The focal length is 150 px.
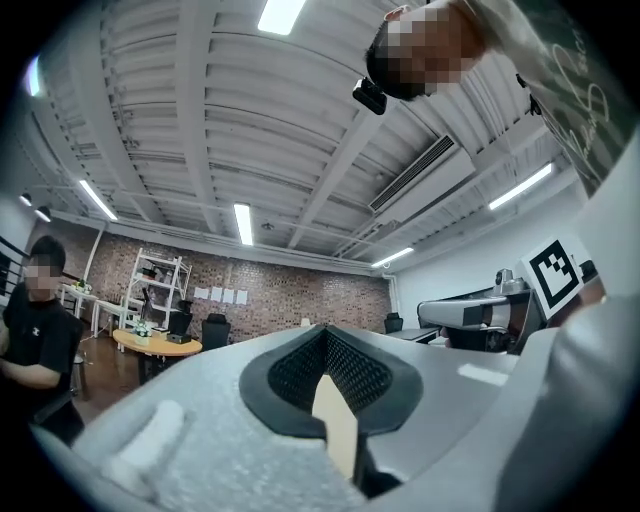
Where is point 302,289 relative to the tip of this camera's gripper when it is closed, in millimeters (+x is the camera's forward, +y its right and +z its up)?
(3484, -517, -867)

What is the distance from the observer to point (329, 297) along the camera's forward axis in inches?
150.29

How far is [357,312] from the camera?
3997 mm

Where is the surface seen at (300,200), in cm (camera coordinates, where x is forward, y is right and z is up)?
(240.8, -37.9, 85.1)

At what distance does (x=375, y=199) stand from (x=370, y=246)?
1493 millimetres

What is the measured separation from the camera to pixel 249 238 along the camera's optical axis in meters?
2.358

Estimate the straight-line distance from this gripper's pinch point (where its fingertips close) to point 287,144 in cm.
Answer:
195.0

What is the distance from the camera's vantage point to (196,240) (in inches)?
110.64

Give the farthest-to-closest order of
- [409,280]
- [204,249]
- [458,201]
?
[409,280]
[204,249]
[458,201]

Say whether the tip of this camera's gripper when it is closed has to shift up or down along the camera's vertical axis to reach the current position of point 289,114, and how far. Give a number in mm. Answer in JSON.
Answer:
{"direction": "up", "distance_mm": 1444}

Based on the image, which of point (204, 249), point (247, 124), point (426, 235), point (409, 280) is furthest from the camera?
point (409, 280)

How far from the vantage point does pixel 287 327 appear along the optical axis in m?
3.114

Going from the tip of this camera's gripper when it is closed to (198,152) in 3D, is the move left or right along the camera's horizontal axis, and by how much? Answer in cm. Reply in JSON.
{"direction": "left", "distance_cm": 143.3}

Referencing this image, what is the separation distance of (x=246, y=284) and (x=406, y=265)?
3.996 meters

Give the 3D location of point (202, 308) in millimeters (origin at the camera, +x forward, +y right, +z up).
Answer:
(2487, -2463, -1158)

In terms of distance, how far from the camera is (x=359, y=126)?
1.128 m

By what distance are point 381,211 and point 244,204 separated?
1984mm

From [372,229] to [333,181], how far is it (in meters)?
1.400

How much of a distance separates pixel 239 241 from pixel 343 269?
109.14 inches

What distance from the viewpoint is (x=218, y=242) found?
2847 millimetres

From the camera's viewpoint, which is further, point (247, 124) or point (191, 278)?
point (191, 278)

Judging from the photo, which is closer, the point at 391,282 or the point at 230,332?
the point at 230,332

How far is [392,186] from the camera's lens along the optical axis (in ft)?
5.830

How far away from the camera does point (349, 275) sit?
4347 mm

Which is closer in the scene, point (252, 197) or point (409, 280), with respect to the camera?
point (252, 197)

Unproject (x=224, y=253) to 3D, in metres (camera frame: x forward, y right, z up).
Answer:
(3.057, -2.234, -0.038)

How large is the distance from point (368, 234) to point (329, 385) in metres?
2.680
